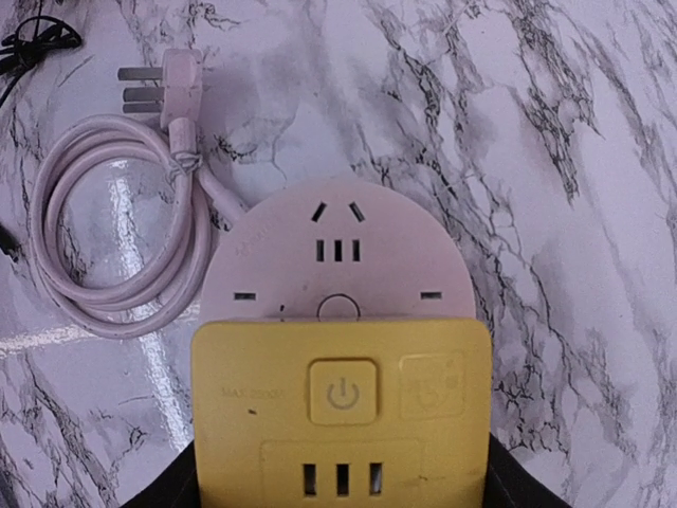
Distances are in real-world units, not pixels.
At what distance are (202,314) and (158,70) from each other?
0.12m

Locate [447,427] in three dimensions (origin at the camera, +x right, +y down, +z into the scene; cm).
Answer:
(2.3, 3.4, 6.3)

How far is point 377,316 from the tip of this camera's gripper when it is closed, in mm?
45

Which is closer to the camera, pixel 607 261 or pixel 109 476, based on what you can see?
pixel 109 476

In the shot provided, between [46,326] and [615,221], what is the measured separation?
12.98 inches

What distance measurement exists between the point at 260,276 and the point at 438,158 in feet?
0.34

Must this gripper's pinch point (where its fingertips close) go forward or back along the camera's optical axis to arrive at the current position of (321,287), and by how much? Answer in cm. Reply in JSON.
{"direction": "forward", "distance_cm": 3.3}

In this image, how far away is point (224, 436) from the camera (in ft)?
0.20

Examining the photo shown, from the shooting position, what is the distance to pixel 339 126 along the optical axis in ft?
0.54

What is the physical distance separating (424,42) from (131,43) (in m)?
0.16

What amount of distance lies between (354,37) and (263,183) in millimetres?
92

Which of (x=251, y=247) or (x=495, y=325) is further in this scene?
(x=495, y=325)

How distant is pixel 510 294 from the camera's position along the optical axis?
167mm

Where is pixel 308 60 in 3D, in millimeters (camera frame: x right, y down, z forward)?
(-11, -96, 167)

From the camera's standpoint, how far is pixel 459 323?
0.216 ft

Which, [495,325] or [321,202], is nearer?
[321,202]

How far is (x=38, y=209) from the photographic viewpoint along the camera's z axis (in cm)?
14.9

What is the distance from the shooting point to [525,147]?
0.564 ft

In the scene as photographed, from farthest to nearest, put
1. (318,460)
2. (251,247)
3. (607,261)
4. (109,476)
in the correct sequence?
(607,261)
(109,476)
(251,247)
(318,460)

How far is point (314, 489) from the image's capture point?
6.2 cm

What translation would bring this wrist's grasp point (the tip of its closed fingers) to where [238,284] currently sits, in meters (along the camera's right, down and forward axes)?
(-0.034, -0.040, 0.033)

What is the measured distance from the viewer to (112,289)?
0.15 metres

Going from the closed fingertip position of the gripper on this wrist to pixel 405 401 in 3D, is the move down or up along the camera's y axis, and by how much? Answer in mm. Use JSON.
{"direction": "up", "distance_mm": 24}

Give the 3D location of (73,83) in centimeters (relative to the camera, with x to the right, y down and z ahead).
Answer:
(-14.8, -9.7, 15.9)

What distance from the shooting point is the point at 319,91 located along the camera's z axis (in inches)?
6.55

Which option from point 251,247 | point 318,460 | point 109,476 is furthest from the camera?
point 109,476

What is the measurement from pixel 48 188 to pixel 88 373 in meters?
0.10
